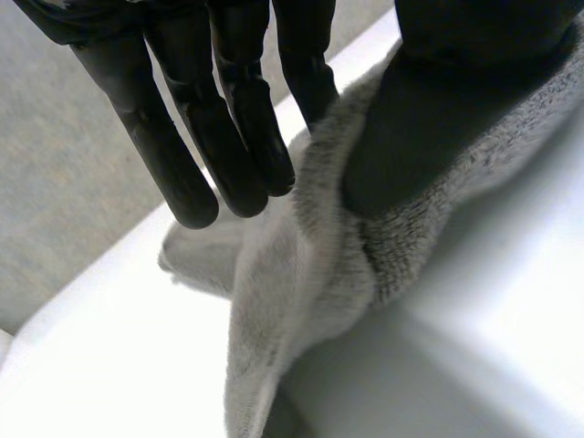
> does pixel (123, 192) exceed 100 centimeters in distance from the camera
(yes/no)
no
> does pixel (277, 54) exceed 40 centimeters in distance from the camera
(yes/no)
yes
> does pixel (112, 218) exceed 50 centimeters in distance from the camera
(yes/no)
yes
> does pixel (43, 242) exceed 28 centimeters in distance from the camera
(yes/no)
yes
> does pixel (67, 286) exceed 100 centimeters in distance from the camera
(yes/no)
no
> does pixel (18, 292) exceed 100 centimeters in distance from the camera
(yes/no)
no
